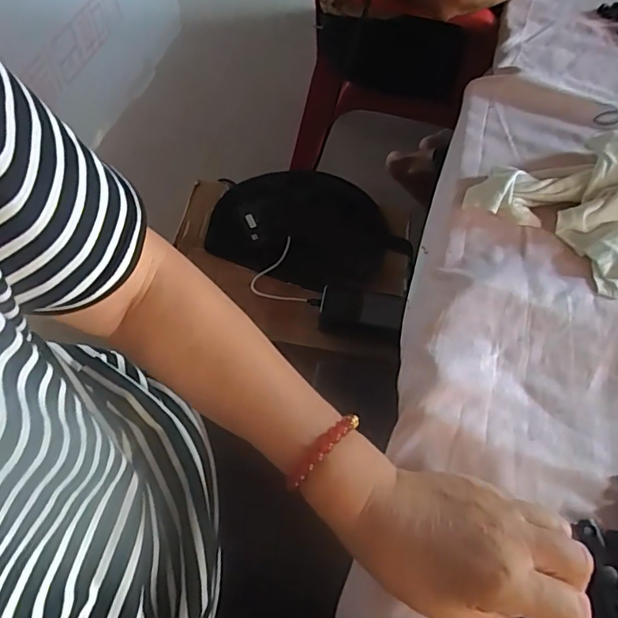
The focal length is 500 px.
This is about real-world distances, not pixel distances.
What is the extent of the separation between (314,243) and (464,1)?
1.230 feet

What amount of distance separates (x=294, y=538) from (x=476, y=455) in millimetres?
394

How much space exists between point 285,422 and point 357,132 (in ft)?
3.05

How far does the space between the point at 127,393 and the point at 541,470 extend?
305mm

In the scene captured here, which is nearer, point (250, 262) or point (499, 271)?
point (499, 271)

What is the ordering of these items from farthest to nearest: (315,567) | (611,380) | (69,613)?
(315,567) > (611,380) > (69,613)

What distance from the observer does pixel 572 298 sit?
432mm

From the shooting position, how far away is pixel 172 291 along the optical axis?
1.041ft

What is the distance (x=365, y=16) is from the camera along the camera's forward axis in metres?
0.69

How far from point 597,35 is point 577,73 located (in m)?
0.08

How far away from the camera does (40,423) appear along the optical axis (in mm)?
233

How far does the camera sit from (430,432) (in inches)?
14.66

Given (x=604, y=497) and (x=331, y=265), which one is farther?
(x=331, y=265)

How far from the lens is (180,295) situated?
31.8 cm

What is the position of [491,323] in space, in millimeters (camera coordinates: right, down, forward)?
(145, 10, 415)

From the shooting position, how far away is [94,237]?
0.24m

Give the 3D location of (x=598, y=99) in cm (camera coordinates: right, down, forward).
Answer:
(30.8, -22.6, 54.2)

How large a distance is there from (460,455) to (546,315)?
141mm

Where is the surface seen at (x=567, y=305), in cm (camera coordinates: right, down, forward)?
(21.1, -0.4, 42.9)

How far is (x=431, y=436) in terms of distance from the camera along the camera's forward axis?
37.2 centimetres

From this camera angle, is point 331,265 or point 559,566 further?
point 331,265

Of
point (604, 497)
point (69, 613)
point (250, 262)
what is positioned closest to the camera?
point (69, 613)

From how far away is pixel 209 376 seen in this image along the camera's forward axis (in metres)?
0.31
